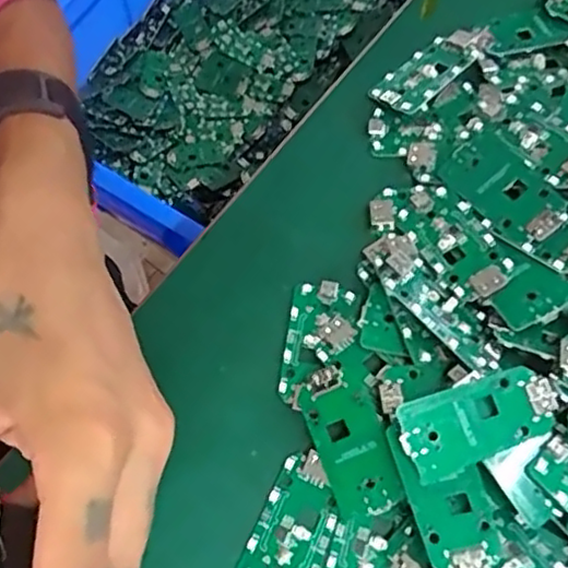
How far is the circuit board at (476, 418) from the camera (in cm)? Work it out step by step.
Endpoints: (401, 448), (556, 394)
Physical span ≈ 6.7 cm
Span in pixels = sqrt((556 - 401)^2 + (448 - 394)^2) = 164 px
Focal length ≈ 680 px
Distance from the camera = focal length * physical span / span in pixels = 680 * 6.7 / 164 = 27.8 cm
